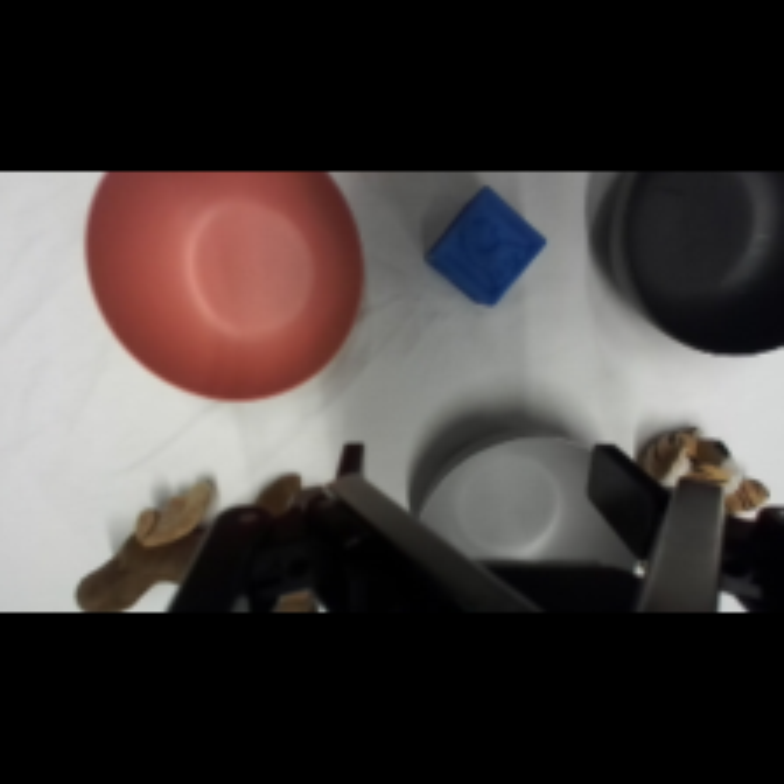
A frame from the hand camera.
I'm about to grab the blue cube. How wide is it? Approximately 59 millimeters.
At what distance from the camera does the pink bowl appear? It's roughly 322 millimeters from the lens.
